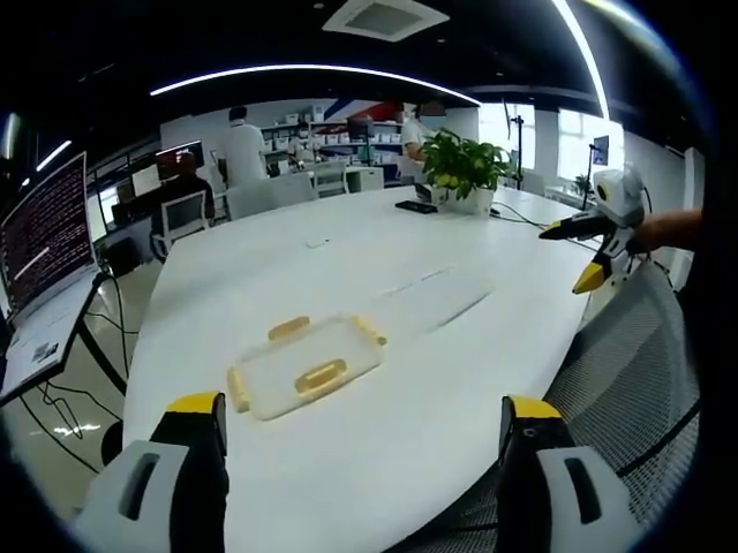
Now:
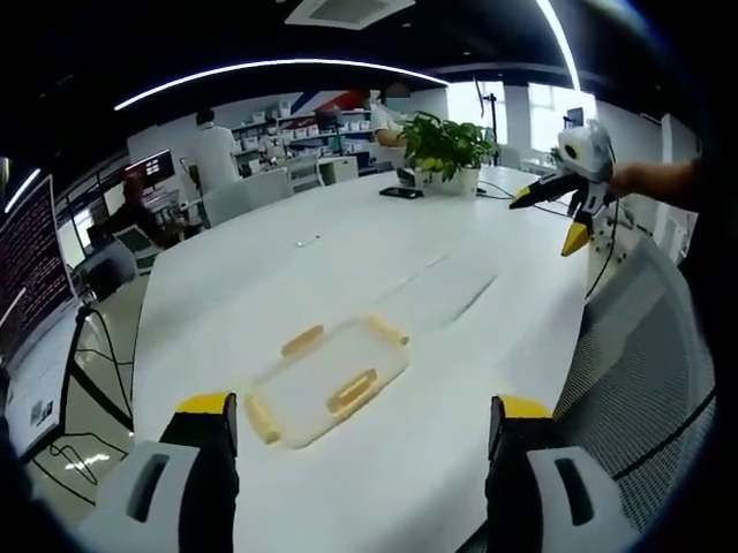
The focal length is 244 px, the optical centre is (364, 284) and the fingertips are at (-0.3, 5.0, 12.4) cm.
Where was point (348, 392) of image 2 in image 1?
[315, 376]
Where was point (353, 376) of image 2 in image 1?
[322, 362]
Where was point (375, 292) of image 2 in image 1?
[366, 295]
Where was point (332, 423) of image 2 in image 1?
[299, 403]
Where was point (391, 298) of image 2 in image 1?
[380, 302]
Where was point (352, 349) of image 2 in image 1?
[332, 342]
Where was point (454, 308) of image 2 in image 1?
[440, 318]
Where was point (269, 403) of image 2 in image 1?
[248, 378]
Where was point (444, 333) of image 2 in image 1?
[425, 339]
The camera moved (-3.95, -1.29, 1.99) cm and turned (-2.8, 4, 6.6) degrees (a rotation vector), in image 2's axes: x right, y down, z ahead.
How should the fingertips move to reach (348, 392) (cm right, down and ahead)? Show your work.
Same point in image 1: (315, 376)
Lens distortion: small
Without the rotation = (315, 376) rotated by (2.8, -4, -6.6) degrees = (308, 370)
Parallax in x = 308 − 348 = -40 px
Pixels from centre = 308 − 364 = -56 px
Depth = (focal length × move right − pixels from centre × move ahead) ÷ parallax = (244 × (-3.95) − (-56) × 1.99) ÷ (-40) = (-963.8 − (-111.44)) ÷ (-40) = -852.36 ÷ (-40) = 21.3 cm
Right of the camera ≈ -1.5 cm
Down from the camera ≈ 10.1 cm
From the fingertips = (right, down, depth) − fingertips = (-1.5, 10.1, 21.3) − (-0.3, 5.0, 12.4) = (-1.2, 5.1, 8.9) cm
If I closed now, would that point be between the fingertips? no
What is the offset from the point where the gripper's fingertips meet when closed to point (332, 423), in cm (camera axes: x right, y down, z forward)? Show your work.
Same point in image 1: (299, 403)
Lens distortion: too large to triangulate
Depth ≈ 21.2 cm
Right of the camera ≈ -3.2 cm
Down from the camera ≈ 13.7 cm
From the fingertips = (right, down, depth) − fingertips = (-3.2, 13.7, 21.2) − (-0.3, 5.0, 12.4) = (-2.9, 8.7, 8.8) cm
If I closed now, would that point be between the fingertips? no
